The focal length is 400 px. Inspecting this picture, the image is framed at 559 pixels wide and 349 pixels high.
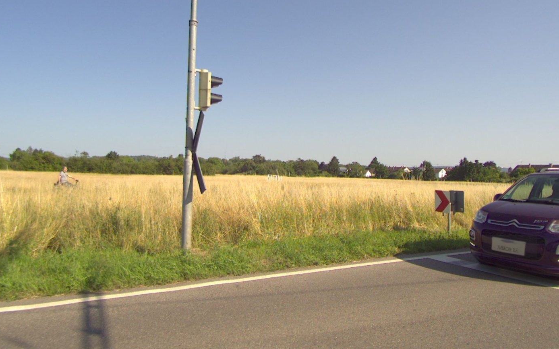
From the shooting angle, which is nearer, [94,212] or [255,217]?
[94,212]

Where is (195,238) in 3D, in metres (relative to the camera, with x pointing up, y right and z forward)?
(-1.15, -1.58, 7.37)

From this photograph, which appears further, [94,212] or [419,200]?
[419,200]

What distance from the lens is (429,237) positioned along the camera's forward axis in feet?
29.0

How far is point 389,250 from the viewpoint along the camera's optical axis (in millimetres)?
7409

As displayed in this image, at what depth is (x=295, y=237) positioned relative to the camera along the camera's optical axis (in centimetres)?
773

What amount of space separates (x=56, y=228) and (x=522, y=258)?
788 cm

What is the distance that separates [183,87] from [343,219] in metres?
5.48

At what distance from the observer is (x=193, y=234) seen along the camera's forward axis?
290 inches

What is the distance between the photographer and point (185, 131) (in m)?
6.21

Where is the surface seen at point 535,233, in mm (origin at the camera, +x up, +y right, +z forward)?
(-876, 3918, 6506)

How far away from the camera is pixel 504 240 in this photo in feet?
22.5

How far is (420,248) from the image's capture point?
7.73 metres

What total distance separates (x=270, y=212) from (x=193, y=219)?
1.76m

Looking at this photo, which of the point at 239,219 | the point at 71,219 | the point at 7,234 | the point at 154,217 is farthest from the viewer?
the point at 239,219

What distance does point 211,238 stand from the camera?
289 inches

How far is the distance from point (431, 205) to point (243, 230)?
512 centimetres

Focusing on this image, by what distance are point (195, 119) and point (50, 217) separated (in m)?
3.48

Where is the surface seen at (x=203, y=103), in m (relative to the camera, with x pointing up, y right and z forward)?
(1.10, -1.24, 6.31)

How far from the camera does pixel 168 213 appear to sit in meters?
7.61

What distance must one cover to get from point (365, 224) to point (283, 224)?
2035 millimetres

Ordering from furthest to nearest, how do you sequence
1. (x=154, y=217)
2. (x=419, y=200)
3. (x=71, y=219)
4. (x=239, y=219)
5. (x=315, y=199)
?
1. (x=419, y=200)
2. (x=315, y=199)
3. (x=239, y=219)
4. (x=154, y=217)
5. (x=71, y=219)
